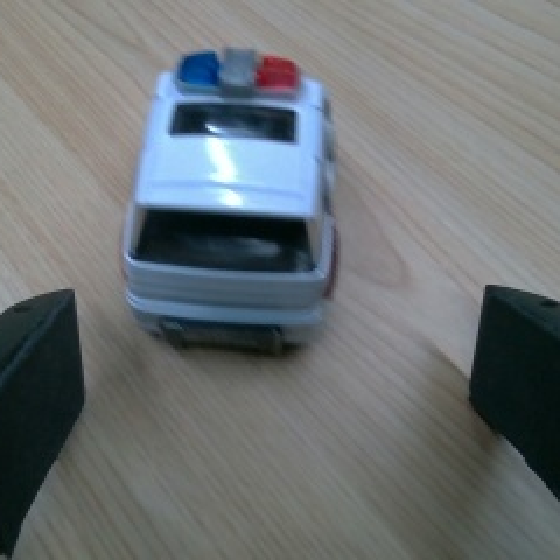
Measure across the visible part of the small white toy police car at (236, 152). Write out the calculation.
Real span ≈ 5.5 cm
Edges: (222, 345), (244, 49)
Span in pixels = √((244 - 222)² + (345 - 49)²) = 297 px
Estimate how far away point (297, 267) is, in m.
0.09
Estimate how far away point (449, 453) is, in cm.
9.8
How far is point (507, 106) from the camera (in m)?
0.14
